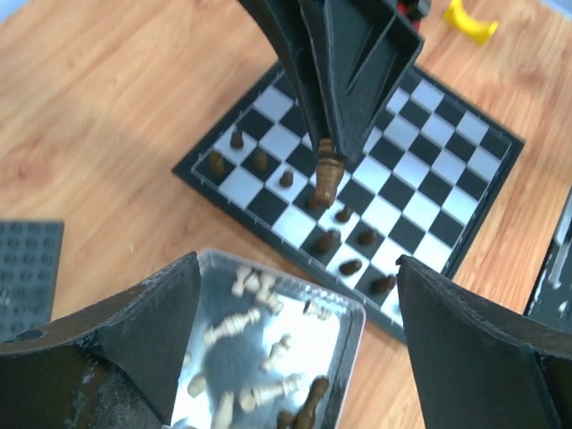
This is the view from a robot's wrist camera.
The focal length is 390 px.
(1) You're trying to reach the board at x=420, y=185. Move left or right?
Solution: Right.
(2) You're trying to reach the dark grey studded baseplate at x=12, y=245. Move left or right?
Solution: Left.
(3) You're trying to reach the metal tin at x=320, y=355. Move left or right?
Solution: Right.
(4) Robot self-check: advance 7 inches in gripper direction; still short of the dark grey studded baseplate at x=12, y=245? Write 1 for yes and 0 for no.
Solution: 0
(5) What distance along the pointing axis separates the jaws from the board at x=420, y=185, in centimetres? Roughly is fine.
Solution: Approximately 24 centimetres.
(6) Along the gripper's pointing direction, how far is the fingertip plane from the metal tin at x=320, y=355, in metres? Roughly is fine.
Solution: Approximately 0.06 metres.
